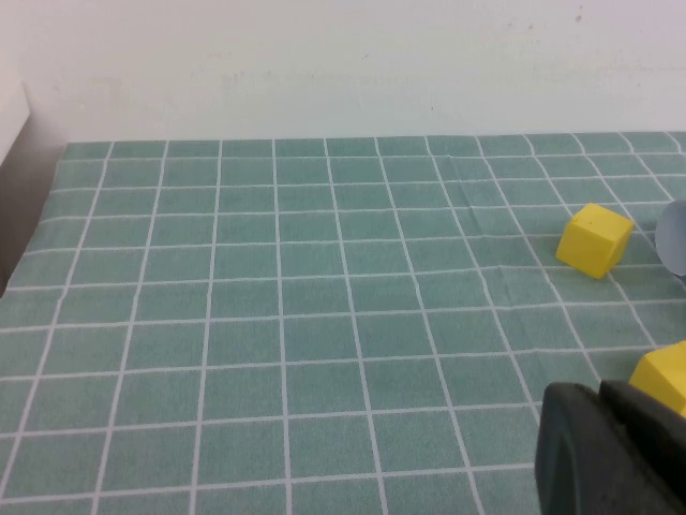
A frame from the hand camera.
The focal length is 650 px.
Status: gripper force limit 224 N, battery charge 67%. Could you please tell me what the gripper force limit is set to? The gripper force limit is set to 224 N.
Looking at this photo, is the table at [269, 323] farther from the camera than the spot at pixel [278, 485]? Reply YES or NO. YES.
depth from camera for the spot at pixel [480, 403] About 16.0 inches.
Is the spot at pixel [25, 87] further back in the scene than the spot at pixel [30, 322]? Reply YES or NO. YES.
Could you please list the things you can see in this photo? Gridded green surface, two yellow blocks, rounded grey object, dark gripper part, pale wall.
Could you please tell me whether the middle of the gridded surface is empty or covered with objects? The middle of the gridded surface is empty.
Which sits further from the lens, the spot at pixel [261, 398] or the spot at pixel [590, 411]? The spot at pixel [261, 398].
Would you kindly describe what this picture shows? A green surface marked with white grid lines stretches towards a pale wall, with yellow blocks and a rounded grey object on the right and part of a dark gripper in the lower right corner.
